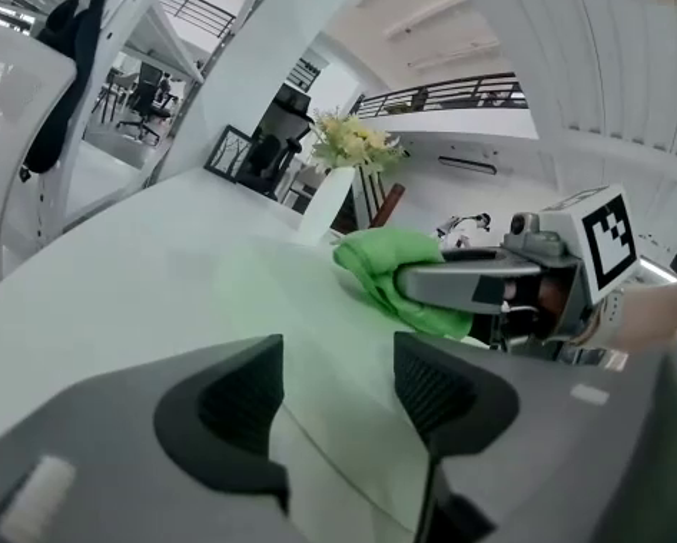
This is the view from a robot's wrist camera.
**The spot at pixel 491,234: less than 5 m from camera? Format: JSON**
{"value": true}

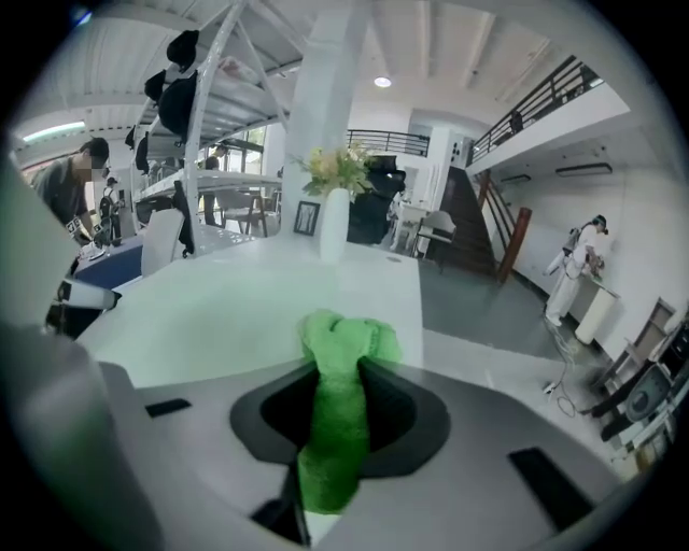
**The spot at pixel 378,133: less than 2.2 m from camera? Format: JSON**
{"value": false}

